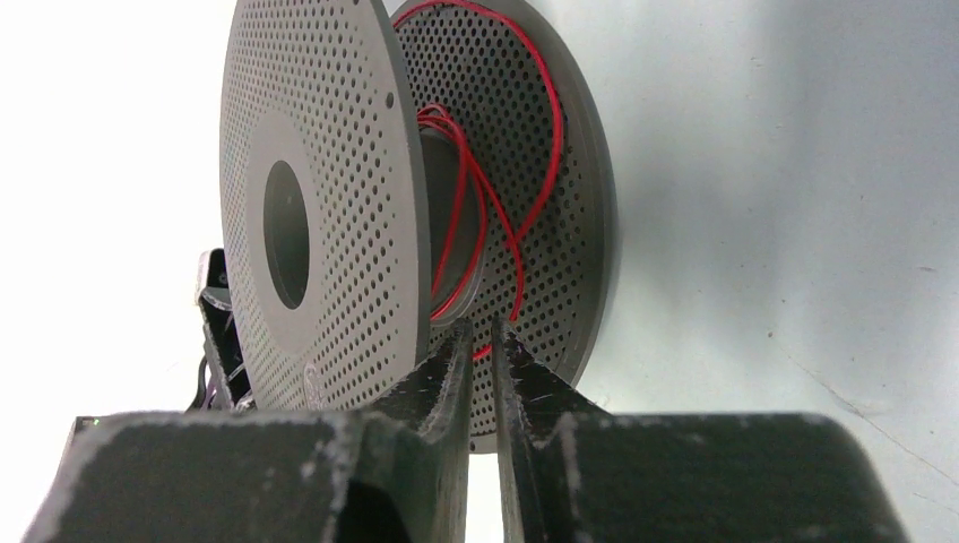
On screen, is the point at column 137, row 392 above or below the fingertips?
below

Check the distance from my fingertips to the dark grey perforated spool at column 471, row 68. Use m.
0.104

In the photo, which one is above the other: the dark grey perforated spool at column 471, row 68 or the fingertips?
the dark grey perforated spool at column 471, row 68

